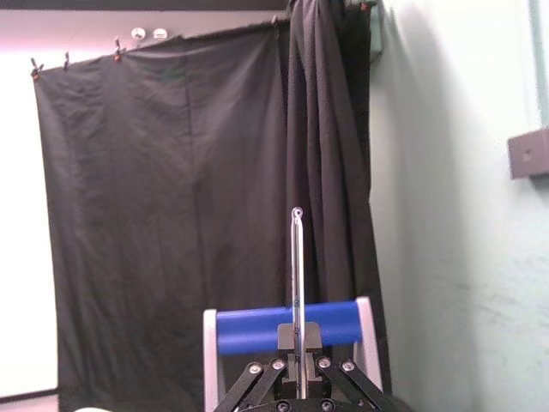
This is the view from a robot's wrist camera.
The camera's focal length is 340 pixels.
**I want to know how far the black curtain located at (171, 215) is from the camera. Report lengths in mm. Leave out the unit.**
1337

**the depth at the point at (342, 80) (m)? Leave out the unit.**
1.011

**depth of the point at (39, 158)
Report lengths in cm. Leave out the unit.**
144.4

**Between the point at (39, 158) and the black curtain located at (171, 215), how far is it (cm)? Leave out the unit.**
66.3

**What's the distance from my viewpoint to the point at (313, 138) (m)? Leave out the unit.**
1.049

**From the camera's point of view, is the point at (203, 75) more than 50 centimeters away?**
Yes

